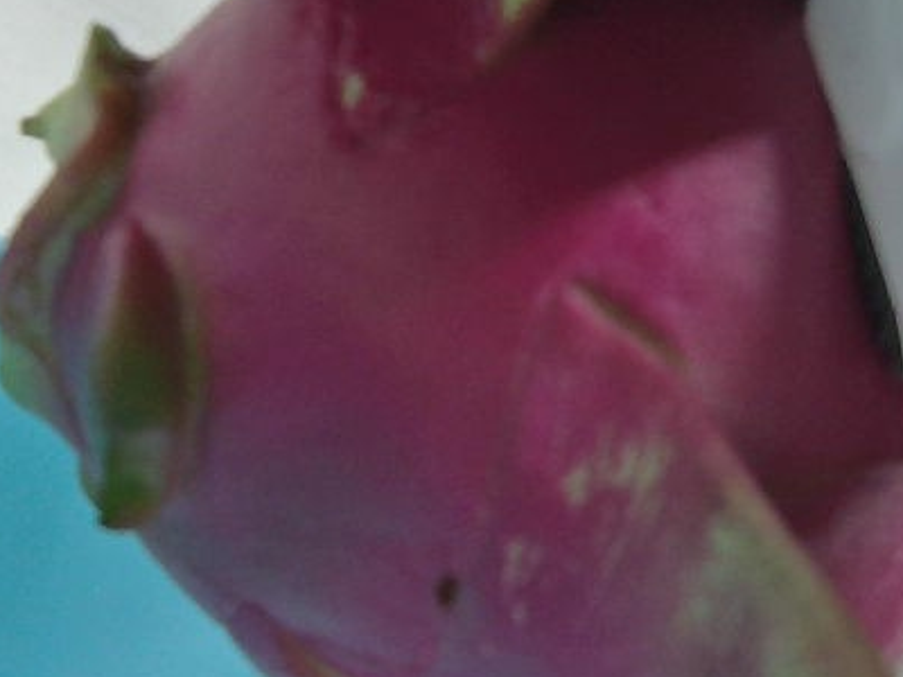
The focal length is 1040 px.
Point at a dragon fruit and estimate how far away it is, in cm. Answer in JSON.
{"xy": [427, 296], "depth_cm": 8.5}
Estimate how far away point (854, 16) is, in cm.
7.7
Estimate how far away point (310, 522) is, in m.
0.09
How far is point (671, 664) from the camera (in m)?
0.08
